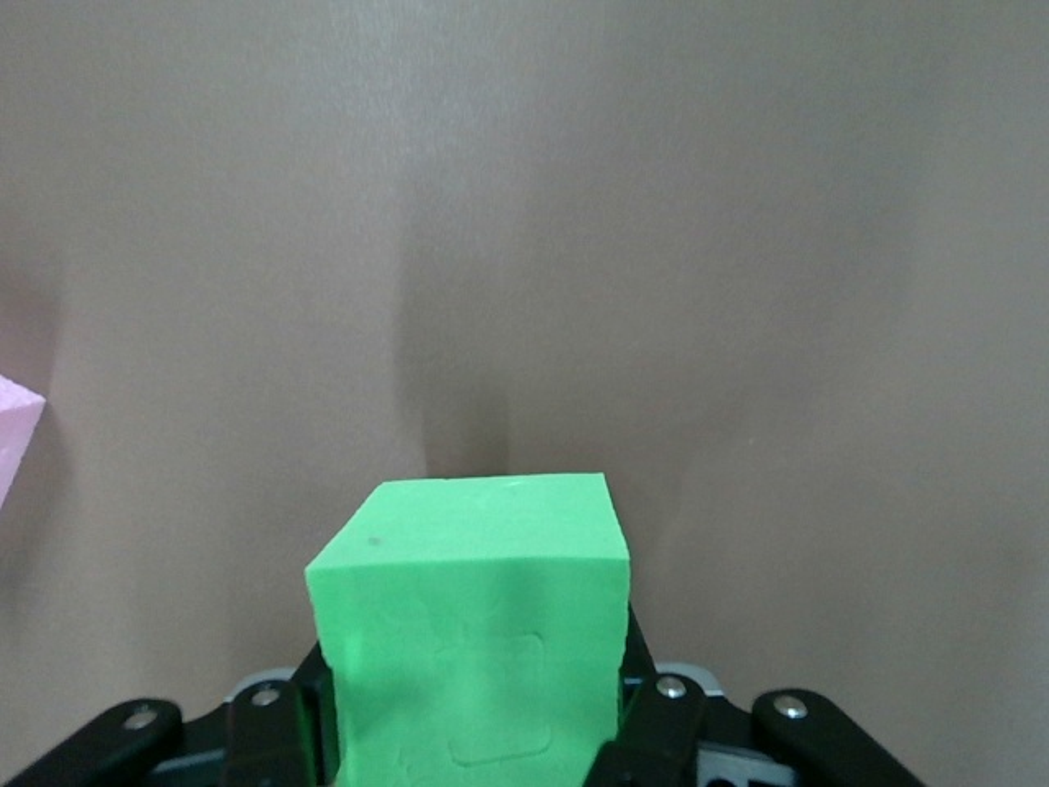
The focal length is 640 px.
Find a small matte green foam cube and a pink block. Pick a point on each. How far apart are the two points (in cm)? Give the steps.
Small matte green foam cube: pixel (471, 597), depth ~ 11.5 cm
Pink block: pixel (20, 405), depth ~ 19.1 cm
Difference across the image ~ 14.8 cm
Depth difference = 19.1 - 11.5 = 7.6 cm
Distance = sqrt(difference across the image**2 + depth difference**2) = sqrt(14.8**2 + 7.6**2) = 16.6 cm
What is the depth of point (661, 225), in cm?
18.6
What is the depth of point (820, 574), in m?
0.21
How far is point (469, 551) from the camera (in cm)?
11.8
